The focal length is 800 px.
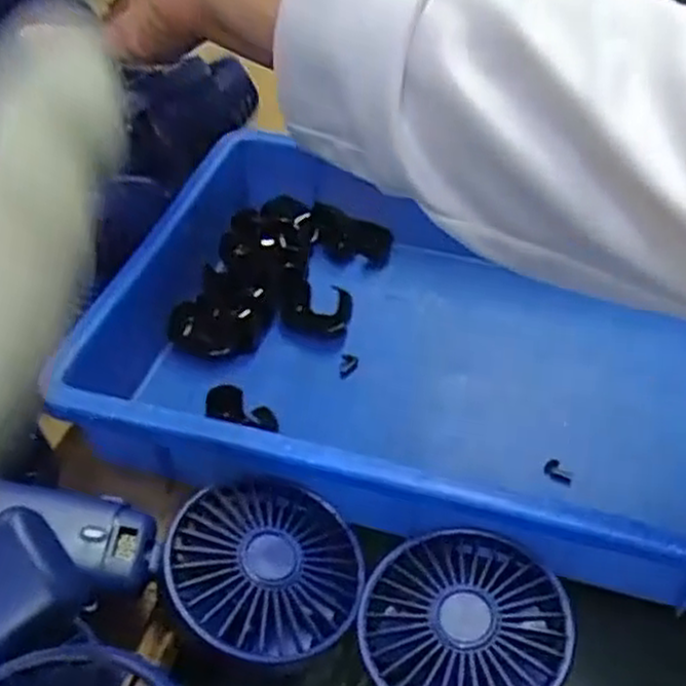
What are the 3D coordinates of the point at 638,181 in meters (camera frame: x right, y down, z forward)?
(0.095, -0.052, 0.255)

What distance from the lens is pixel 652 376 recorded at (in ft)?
1.461

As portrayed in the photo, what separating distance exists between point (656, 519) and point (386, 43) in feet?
0.896

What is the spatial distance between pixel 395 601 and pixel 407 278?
23.5cm

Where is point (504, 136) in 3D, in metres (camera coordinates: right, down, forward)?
(0.058, -0.074, 0.289)

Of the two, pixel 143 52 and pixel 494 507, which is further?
pixel 143 52

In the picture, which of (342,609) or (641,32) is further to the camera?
(342,609)

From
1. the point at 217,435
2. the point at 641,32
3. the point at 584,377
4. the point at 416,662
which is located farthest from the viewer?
the point at 584,377

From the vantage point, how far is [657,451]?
0.430 m

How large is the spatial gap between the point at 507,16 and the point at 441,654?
0.798 feet

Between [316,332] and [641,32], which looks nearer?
[641,32]

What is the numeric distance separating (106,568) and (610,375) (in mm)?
287

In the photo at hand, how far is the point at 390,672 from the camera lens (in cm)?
31.4

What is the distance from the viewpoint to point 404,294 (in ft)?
1.660

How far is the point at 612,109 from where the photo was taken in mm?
261

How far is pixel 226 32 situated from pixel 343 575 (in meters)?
0.246

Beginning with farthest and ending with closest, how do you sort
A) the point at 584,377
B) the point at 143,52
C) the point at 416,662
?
1. the point at 584,377
2. the point at 143,52
3. the point at 416,662

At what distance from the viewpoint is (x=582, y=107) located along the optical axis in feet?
0.874

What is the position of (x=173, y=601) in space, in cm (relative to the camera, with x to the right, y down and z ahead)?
(-6.9, 10.4, 31.9)

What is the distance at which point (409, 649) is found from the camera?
1.039ft

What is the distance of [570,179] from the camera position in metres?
0.279

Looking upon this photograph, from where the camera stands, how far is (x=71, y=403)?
0.369 metres

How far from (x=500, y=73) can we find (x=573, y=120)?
34 mm
